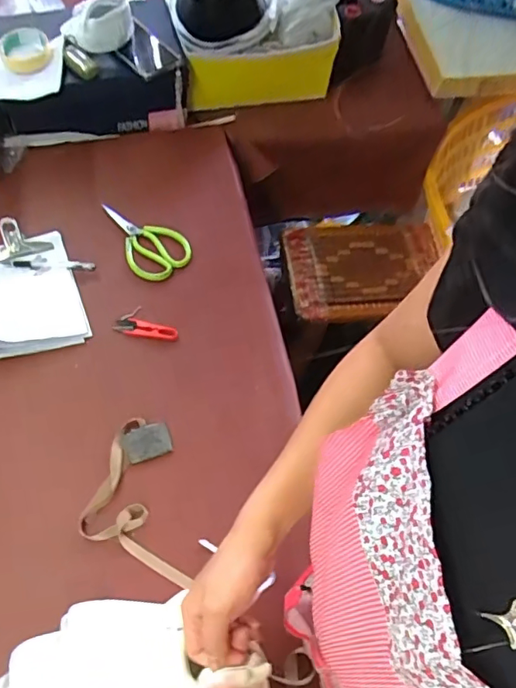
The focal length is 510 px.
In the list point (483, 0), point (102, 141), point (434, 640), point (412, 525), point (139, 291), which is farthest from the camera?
point (483, 0)

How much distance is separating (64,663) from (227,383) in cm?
43.7

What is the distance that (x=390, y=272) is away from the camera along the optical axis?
3.695ft

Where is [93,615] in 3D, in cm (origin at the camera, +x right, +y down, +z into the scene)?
(-18.7, 31.0, 51.2)

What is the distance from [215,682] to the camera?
393 millimetres

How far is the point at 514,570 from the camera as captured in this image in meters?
0.211

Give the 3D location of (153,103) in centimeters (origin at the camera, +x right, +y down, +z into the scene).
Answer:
(-19.2, -40.1, 98.0)

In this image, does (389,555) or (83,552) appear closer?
(389,555)

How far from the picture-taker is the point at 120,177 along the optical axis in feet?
3.093

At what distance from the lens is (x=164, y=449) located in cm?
68.7

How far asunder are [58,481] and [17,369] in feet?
0.635

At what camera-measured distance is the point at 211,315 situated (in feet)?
2.721

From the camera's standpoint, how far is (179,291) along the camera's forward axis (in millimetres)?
840

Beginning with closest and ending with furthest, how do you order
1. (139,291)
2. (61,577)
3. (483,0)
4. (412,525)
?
(412,525) < (61,577) < (139,291) < (483,0)

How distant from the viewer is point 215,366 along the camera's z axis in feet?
2.539

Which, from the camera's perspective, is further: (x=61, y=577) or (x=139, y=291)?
(x=139, y=291)

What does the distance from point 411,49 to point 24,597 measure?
3.872 feet

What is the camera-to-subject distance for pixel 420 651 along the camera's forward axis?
8.86 inches

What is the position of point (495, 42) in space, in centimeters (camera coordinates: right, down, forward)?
(41.6, -52.2, 114.7)

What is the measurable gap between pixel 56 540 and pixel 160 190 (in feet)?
1.998

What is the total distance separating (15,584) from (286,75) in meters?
0.972

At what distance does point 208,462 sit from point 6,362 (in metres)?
0.349

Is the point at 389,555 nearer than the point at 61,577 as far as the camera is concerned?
Yes
